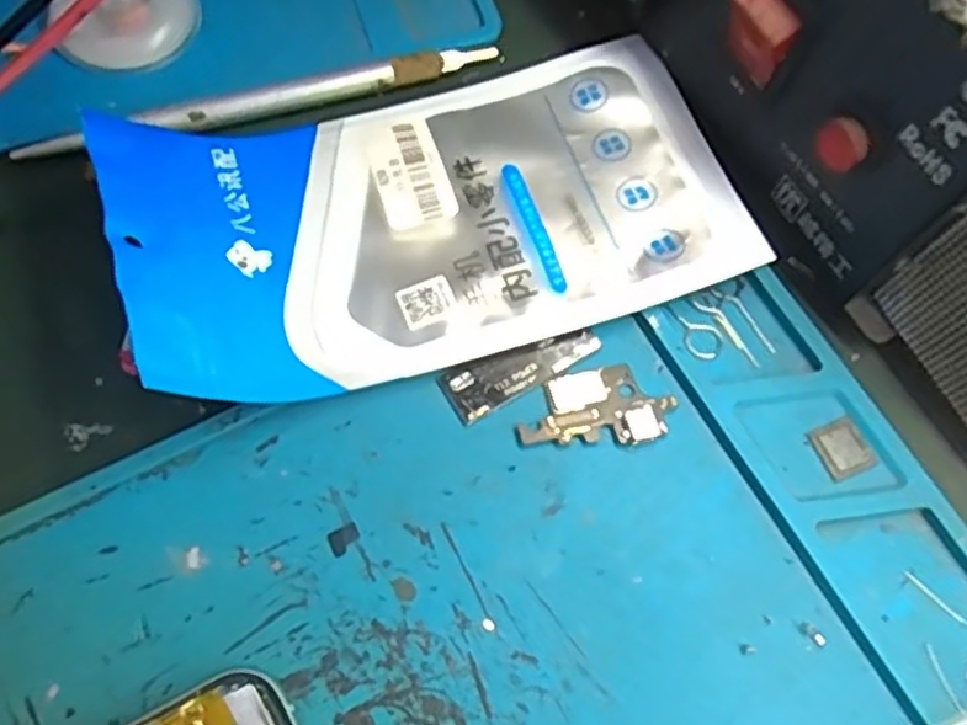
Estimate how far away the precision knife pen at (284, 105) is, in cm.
24.3
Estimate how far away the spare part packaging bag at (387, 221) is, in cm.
22.2
